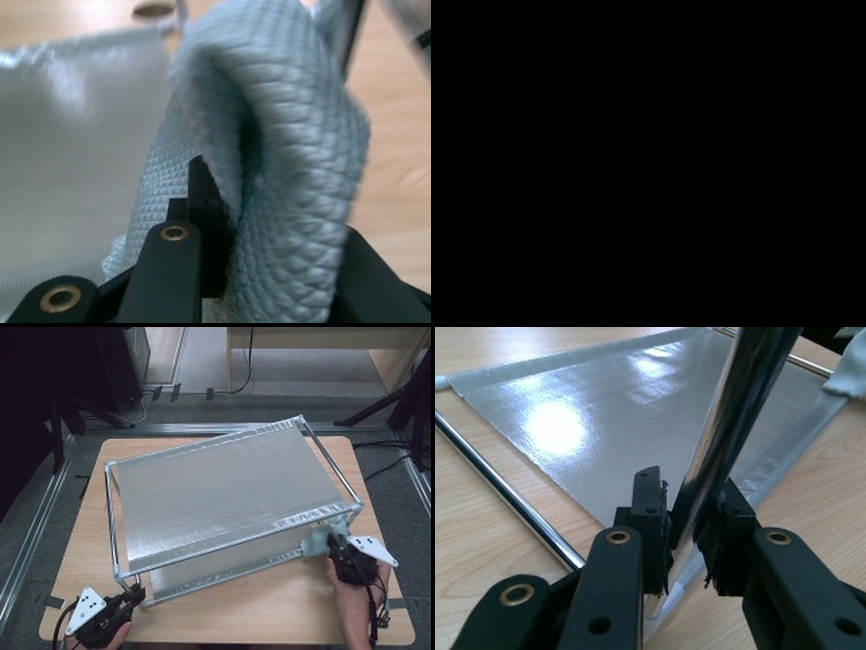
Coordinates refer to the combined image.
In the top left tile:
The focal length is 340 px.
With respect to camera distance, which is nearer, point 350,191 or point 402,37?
point 350,191

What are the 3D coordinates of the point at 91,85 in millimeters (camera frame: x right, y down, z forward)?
(-105, -64, 280)

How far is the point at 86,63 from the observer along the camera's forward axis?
30.3 centimetres

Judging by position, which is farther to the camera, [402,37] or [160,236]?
[402,37]

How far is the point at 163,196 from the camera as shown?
10.4cm

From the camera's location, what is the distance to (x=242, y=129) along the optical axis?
0.08 m

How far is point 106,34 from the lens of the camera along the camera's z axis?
1.118 feet

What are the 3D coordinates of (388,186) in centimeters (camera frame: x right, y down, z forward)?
(10.1, 1.5, 19.6)

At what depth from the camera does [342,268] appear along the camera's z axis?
0.07 meters

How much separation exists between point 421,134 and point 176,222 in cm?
20.9

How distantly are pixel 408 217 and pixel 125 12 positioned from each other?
34.5 cm

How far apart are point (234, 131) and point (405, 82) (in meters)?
0.24

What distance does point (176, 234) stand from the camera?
0.250 feet

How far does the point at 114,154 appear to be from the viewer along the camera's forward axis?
0.730ft

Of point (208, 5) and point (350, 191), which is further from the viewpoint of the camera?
point (208, 5)

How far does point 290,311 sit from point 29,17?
434 mm

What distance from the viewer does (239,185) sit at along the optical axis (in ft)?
0.27
